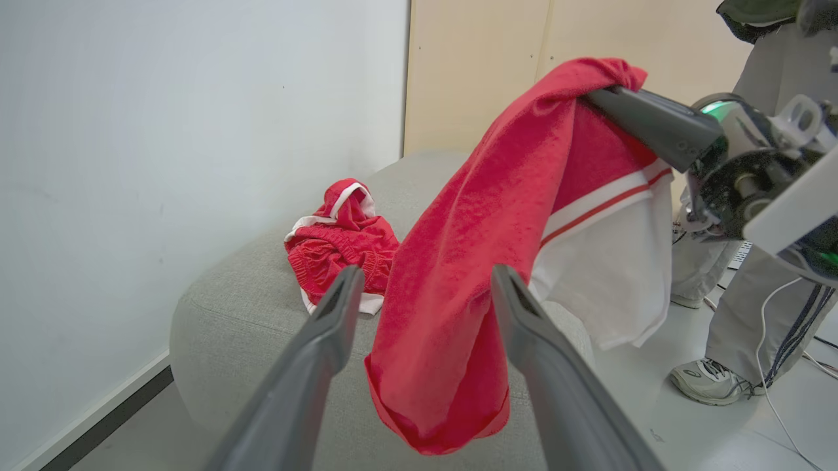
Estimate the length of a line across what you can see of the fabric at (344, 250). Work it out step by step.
Actual span: about 14.3 cm
Opposite edges: (294, 270), (393, 233)
Span in the image = sqrt((393 - 294)^2 + (270 - 233)^2) = 106 px
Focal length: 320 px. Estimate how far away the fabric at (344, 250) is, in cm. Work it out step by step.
Depth = focal length * actual span / span in the image = 320 * 14.3 / 106 = 43.2 cm
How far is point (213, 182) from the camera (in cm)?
66.7
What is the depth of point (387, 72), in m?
1.30
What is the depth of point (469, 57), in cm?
128.8
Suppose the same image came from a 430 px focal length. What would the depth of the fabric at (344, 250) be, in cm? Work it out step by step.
Depth = focal length * actual span / span in the image = 430 * 14.3 / 106 = 58.0 cm
